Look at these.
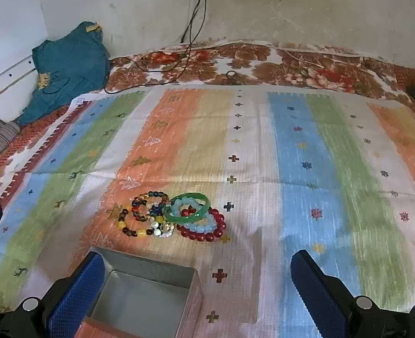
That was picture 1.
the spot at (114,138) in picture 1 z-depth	0.56 m.
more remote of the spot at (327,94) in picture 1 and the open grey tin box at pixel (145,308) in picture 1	The spot at (327,94) in picture 1.
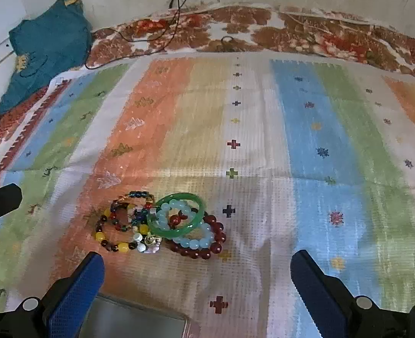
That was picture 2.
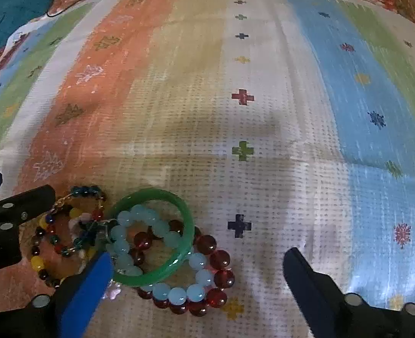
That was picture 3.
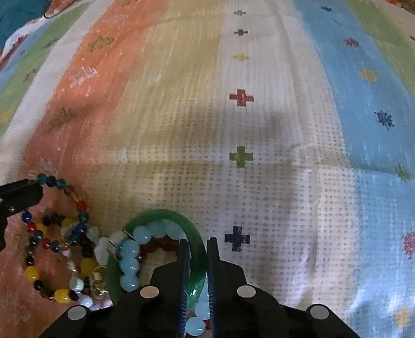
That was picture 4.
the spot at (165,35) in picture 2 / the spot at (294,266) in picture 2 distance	0.82 m.
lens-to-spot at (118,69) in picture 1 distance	0.92 m.
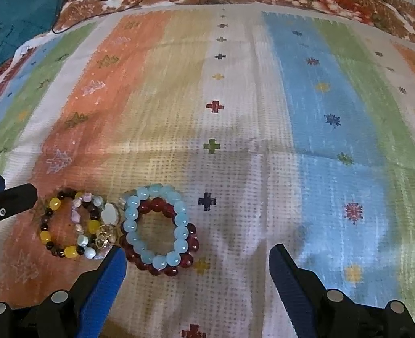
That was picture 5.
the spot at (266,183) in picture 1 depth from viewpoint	0.40 m.
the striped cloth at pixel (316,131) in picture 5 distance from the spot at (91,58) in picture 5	0.39 m.
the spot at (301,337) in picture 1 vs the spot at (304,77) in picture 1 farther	The spot at (304,77) in picture 1.
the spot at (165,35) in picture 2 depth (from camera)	0.71 m.
